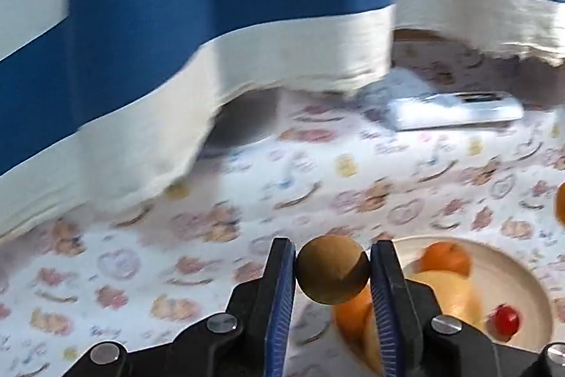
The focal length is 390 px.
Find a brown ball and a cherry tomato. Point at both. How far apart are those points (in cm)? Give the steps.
Brown ball: at (331, 268), depth ≈ 11.3 cm
Cherry tomato: at (504, 319), depth ≈ 28.1 cm
Gap in the image plane ≈ 18.2 cm
Depth gap = 28.1 - 11.3 = 16.8 cm
Total distance = √(gap in the image plane² + depth gap²) = √(18.2² + 16.8²) = 24.8 cm
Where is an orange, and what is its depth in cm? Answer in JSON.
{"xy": [450, 257], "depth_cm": 33.2}
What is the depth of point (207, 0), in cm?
20.3
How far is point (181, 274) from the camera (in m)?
0.30
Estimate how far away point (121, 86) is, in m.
0.15
